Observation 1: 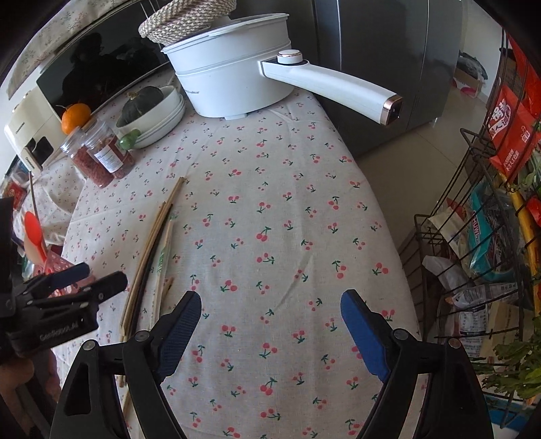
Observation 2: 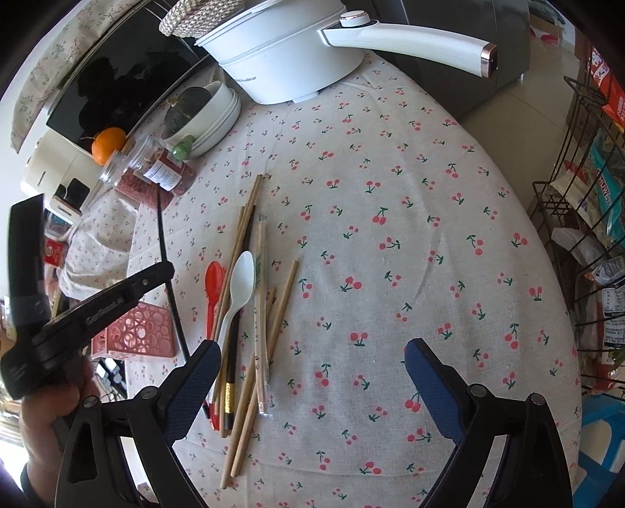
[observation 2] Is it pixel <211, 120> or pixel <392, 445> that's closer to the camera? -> pixel <392, 445>
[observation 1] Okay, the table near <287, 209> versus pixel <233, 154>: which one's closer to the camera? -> table near <287, 209>
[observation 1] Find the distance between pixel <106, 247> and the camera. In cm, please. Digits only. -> 26.0
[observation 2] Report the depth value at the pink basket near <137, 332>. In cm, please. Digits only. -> 22.1
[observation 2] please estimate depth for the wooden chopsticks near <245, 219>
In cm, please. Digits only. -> 25.6
